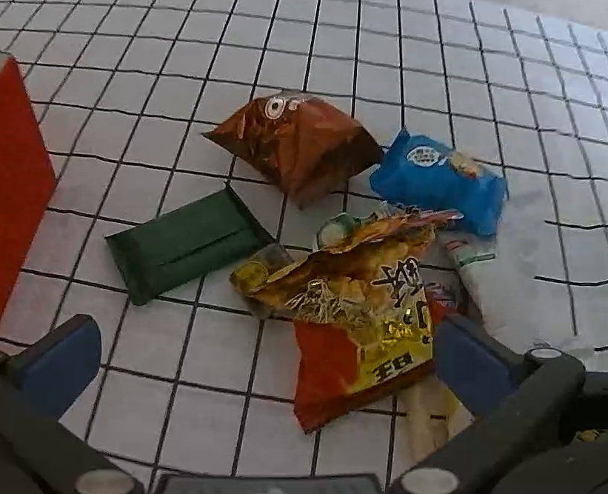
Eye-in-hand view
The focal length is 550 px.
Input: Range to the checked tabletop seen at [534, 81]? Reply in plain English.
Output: Seen from the camera, the checked tabletop seen at [534, 81] lies at a depth of 450 mm.
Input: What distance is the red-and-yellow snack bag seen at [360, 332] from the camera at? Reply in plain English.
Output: The camera depth at the red-and-yellow snack bag seen at [360, 332] is 243 mm.
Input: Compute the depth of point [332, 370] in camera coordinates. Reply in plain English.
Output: The distance from the camera to point [332, 370] comes out to 261 mm.
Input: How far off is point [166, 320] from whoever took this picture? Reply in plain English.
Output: The distance between the lens and point [166, 320] is 299 mm.
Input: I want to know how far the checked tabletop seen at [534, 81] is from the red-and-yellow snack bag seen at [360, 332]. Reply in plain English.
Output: A straight line from the checked tabletop seen at [534, 81] to the red-and-yellow snack bag seen at [360, 332] would be 330 mm long.
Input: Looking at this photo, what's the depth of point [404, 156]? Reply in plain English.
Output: Point [404, 156] sits 336 mm from the camera.
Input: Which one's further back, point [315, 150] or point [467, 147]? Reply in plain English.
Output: From the camera's viewpoint, the farther of point [315, 150] and point [467, 147] is point [467, 147].
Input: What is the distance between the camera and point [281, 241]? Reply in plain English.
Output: Point [281, 241] appears at a camera distance of 336 mm.
